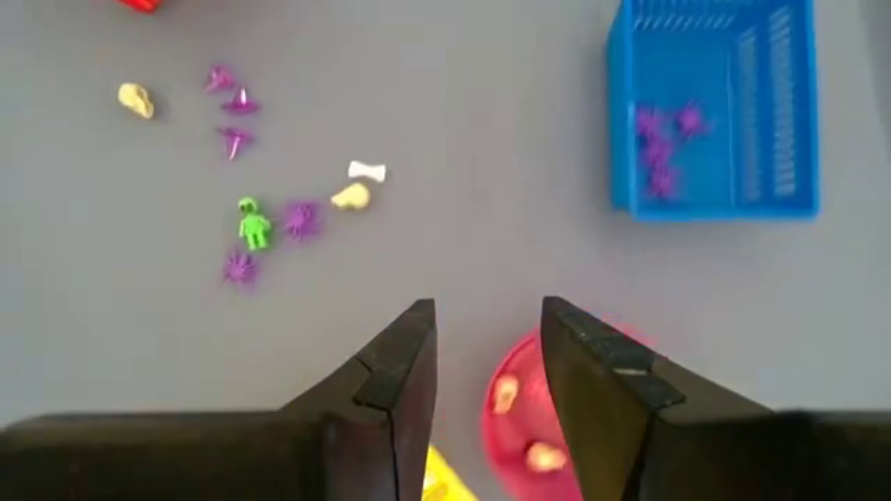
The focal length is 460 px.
The gripper backs away from the white bone located at [359, 171] by moving to the right.
From the jaws, the green skeleton located at [255, 227] is off to the left as seen in the photo.
As the camera sees it, getting the purple spider located at [301, 223] to the white bone located at [359, 171] takes a move of 37 mm right, 35 mm up and 7 mm forward.
